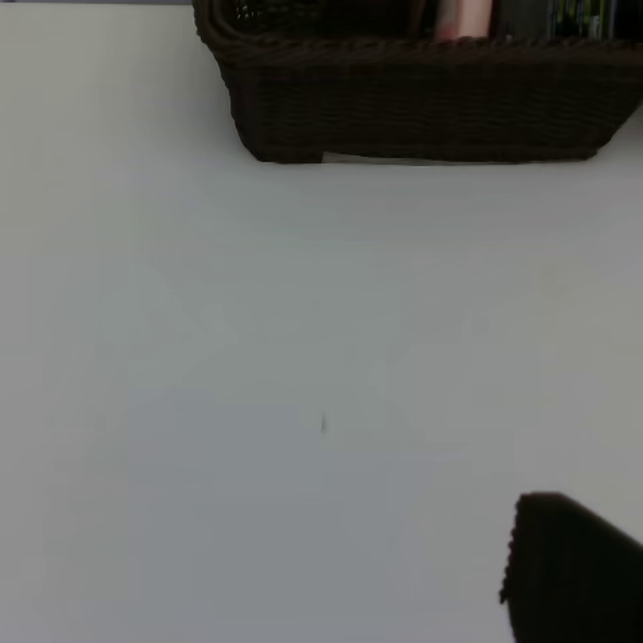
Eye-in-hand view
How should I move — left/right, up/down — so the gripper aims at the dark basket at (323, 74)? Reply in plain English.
For the TCP to aim directly at the dark basket, the required in-plane correction is 5.6 centimetres to the right and 2.7 centimetres up.
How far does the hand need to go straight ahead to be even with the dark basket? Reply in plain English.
The approach depth from the fingertips to the dark basket is about 37.2 centimetres.
